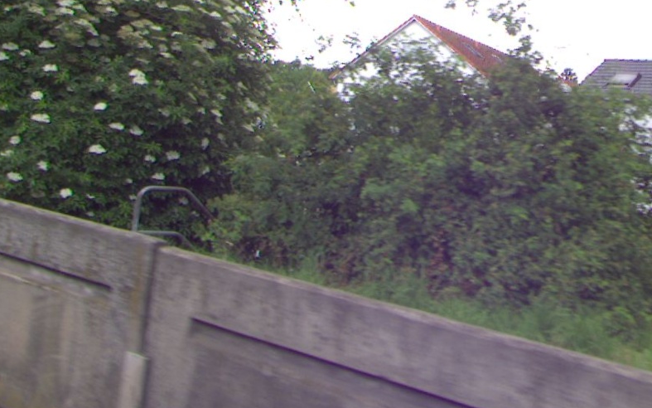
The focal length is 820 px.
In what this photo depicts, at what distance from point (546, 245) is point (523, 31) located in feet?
6.19

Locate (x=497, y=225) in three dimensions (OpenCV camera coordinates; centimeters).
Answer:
(124, 16, 579)

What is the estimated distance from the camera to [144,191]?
385 inches

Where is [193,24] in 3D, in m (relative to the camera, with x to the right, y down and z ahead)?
(-1.46, -1.97, 9.60)

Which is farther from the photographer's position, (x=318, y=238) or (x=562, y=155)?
(x=318, y=238)

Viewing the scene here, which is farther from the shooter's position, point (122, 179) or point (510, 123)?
point (122, 179)

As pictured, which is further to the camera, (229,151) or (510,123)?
(229,151)

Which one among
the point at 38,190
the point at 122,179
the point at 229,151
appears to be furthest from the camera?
the point at 229,151

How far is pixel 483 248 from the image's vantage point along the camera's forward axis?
5861mm

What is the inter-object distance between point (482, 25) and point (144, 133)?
439cm

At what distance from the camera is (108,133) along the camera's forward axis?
29.6ft

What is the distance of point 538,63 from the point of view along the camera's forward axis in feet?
20.8

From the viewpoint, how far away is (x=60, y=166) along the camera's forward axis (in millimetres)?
8948

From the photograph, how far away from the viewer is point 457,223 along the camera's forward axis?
6364 mm

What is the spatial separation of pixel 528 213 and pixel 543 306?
0.84m

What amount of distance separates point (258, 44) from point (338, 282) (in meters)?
3.45

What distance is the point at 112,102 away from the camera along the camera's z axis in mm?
9212

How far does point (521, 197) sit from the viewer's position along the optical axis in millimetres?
6383

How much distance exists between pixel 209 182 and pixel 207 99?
1458 mm

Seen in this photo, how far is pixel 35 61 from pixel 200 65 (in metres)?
1.64

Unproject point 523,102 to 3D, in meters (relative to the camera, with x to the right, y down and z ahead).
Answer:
(1.61, -0.79, 6.49)

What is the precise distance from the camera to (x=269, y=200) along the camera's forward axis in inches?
288

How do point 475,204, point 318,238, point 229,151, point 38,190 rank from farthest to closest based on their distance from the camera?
point 229,151
point 38,190
point 318,238
point 475,204
